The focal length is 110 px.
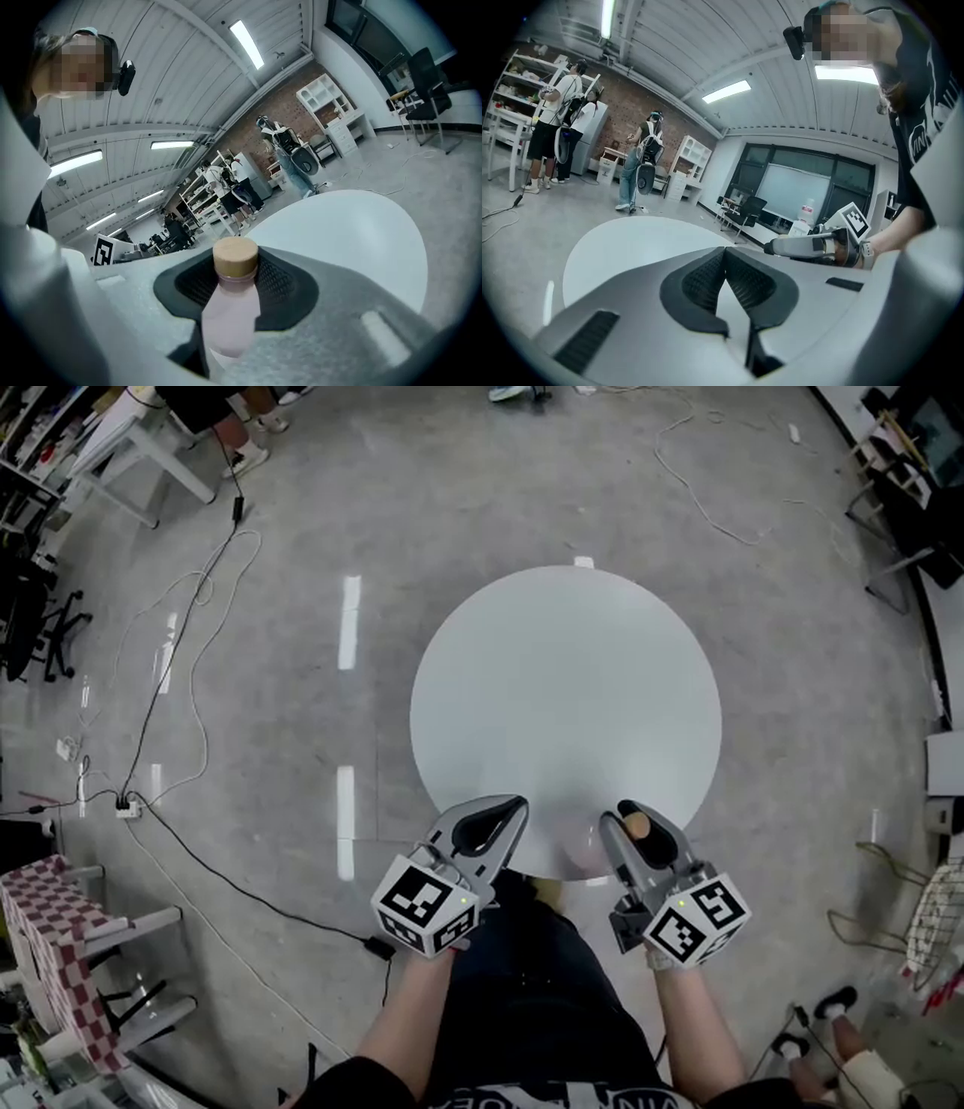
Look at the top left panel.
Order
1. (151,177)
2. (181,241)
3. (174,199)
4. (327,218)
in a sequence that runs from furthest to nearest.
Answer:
(174,199)
(151,177)
(181,241)
(327,218)

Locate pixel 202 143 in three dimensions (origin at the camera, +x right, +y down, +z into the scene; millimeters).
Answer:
(-1225, -1635, 3670)

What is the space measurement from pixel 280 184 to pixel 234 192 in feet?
4.502

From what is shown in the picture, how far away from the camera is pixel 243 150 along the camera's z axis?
3659mm

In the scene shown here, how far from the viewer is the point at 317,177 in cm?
219.9

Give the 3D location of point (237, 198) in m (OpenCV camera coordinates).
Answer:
(-0.022, 0.148, 2.279)

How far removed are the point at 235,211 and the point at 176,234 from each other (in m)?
1.788

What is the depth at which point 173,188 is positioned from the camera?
4899mm

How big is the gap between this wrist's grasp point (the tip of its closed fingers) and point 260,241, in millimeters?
320

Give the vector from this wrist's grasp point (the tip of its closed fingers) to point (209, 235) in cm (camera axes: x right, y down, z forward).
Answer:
(-93.6, 139.4, 342.8)

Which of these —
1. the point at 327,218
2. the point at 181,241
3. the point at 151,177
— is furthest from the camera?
the point at 151,177

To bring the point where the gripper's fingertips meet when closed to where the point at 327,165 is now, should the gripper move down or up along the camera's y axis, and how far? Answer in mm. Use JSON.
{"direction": "up", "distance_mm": 664}

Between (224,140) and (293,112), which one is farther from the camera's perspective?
(224,140)

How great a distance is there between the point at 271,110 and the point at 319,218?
361.8 centimetres

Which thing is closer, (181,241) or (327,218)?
(327,218)

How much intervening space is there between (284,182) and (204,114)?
284.0cm

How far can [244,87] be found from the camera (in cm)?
249.6

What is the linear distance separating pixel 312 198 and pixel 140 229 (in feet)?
23.587

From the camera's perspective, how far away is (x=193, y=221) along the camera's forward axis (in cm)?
507.7

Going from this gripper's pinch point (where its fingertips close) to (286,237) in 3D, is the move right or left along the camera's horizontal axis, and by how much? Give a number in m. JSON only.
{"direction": "right", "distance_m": 0.151}

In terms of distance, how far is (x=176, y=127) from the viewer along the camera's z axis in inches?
93.24

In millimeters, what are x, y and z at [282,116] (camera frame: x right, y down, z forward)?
(1240, -2117, 2826)

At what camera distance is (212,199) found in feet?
14.424

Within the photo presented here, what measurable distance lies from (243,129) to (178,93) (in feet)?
7.244

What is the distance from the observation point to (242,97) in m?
2.883

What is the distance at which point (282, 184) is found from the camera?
292.7cm
